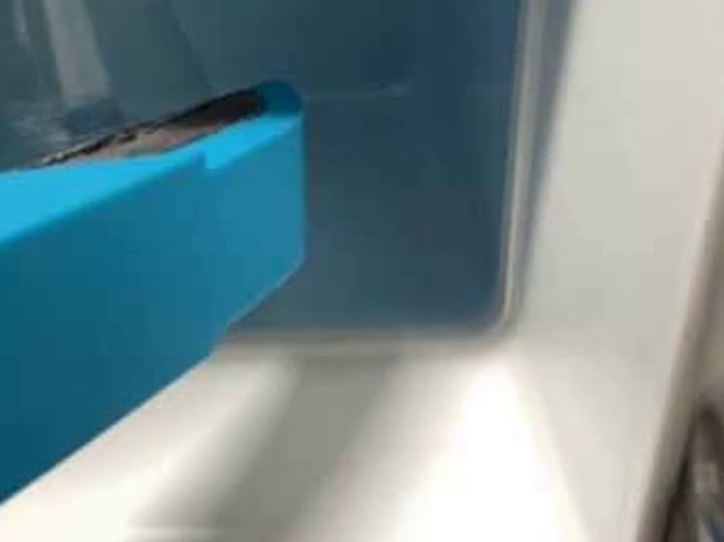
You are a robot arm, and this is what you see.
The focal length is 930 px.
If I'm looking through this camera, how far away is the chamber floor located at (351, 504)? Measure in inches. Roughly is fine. Roughly 7 in.
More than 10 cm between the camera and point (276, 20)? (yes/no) Yes.
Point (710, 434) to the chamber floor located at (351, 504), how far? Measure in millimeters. Roughly 68 mm.
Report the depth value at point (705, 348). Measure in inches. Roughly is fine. Roughly 5 in.
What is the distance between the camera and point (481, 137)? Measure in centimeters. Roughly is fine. Roughly 22 cm.
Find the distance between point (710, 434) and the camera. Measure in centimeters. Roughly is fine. Roughly 12 cm.
